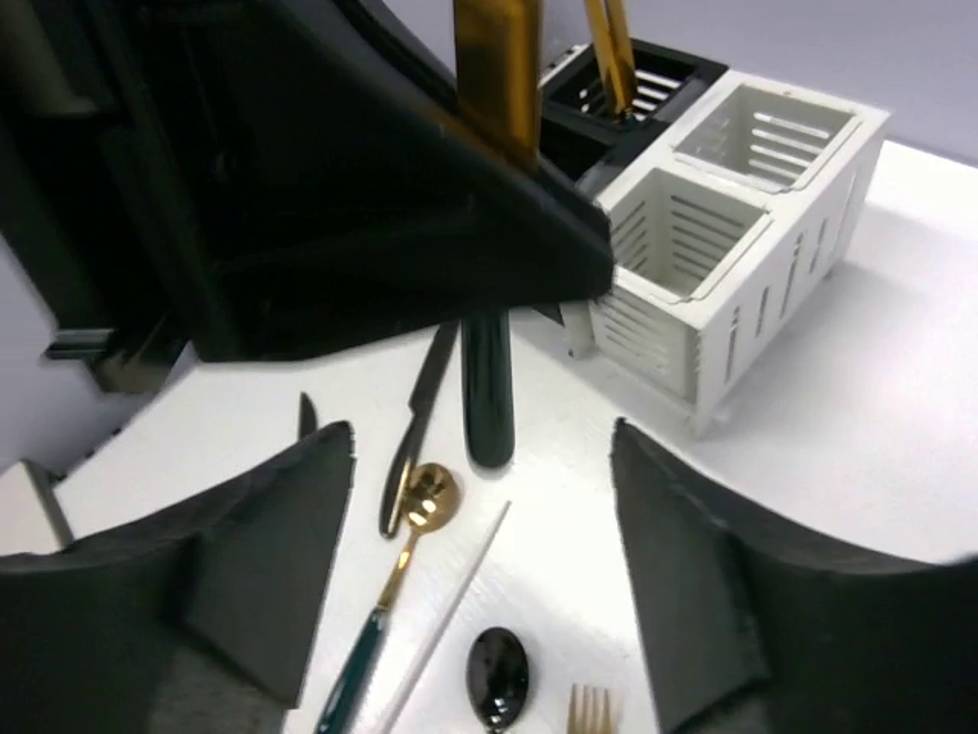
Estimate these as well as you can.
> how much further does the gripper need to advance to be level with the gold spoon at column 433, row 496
10.9 centimeters
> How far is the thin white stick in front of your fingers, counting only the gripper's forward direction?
1.2 centimeters
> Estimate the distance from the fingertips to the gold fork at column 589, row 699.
26.0 centimeters
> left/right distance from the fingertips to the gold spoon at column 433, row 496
4.1 centimeters left
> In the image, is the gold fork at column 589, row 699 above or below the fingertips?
below
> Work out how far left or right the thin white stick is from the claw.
4.5 centimeters left
